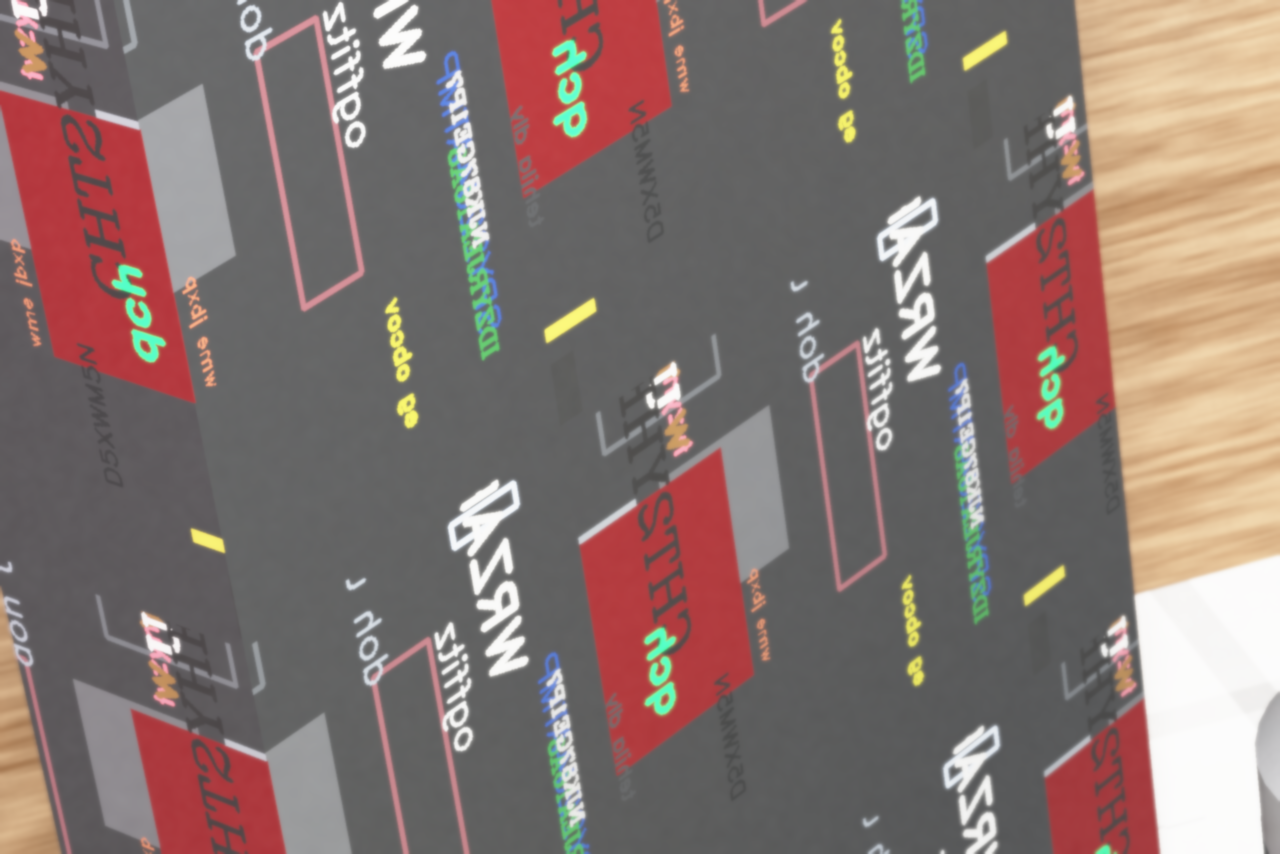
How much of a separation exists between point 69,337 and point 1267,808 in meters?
0.200

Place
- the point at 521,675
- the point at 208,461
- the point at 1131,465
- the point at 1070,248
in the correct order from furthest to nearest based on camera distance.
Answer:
the point at 1131,465 > the point at 1070,248 > the point at 521,675 > the point at 208,461

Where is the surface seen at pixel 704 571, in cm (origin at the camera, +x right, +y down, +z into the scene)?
(1.0, 2.2, 75.9)

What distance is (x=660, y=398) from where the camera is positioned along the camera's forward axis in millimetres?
741

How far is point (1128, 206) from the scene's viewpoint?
3.704ft

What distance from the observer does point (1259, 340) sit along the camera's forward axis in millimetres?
1154

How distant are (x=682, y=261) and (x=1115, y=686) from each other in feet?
0.494

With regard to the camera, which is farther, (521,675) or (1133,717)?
(1133,717)

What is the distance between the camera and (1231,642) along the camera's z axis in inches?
38.39

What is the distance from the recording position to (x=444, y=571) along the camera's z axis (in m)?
0.714

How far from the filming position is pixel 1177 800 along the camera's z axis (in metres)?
0.931

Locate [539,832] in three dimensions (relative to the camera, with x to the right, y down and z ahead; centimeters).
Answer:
(-1.5, 5.9, 74.4)

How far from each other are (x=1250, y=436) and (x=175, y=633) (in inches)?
20.15

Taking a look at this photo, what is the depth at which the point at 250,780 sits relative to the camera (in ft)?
2.297

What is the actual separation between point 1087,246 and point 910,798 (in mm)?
93

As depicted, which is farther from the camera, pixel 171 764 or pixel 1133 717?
pixel 1133 717

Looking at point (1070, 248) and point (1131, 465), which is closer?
point (1070, 248)

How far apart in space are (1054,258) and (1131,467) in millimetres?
356

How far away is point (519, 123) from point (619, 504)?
66 millimetres

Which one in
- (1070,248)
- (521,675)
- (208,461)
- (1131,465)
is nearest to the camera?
(208,461)

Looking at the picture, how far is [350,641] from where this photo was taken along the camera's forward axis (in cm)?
70.2

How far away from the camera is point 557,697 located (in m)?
0.740

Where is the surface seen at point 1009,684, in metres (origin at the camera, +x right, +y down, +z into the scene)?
(0.060, 0.042, 0.827)
